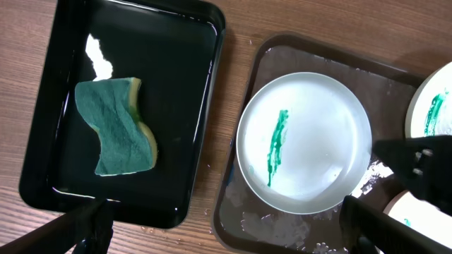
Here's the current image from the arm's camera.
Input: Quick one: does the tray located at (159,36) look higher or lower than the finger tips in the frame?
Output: Higher
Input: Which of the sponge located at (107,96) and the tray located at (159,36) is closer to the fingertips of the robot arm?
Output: The sponge
